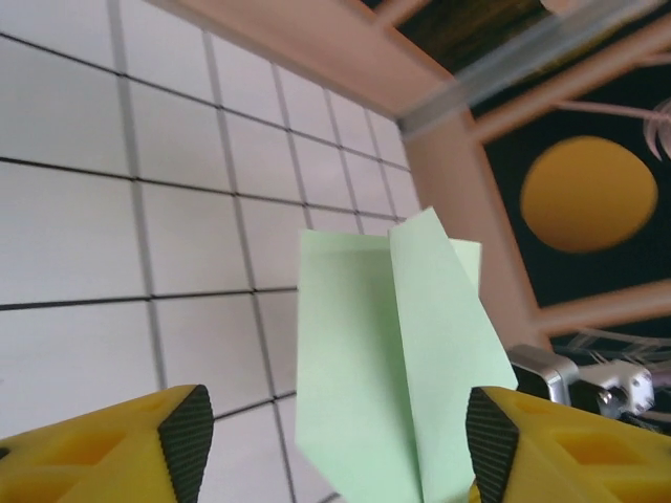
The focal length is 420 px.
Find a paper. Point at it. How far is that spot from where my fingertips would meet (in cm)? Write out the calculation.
Where the fingertips would meet: at (339, 404), depth ≈ 9.4 cm
Paper: at (390, 369), depth ≈ 18.5 cm
Ahead = object depth − fingertip depth = 18.5 − 9.4 = 9.1 cm
Right of the fingertips ≈ 2.4 cm
Down from the fingertips ≈ 1.7 cm
Distance = √(ahead² + right² + down²) = √(9.1² + 2.4² + 1.7²) = 9.6 cm
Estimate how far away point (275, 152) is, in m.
0.479
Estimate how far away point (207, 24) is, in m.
0.463
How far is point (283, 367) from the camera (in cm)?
39.0
